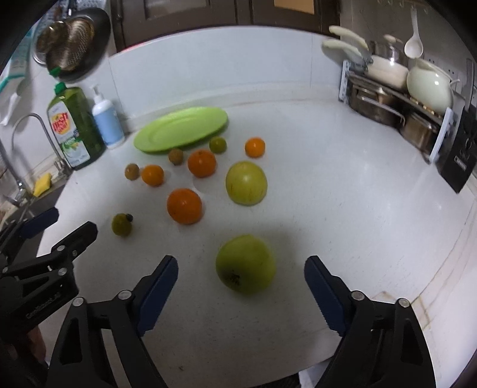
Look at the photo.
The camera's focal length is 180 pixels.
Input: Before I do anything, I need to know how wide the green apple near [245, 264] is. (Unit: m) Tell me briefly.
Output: About 0.045 m, judging by the image.
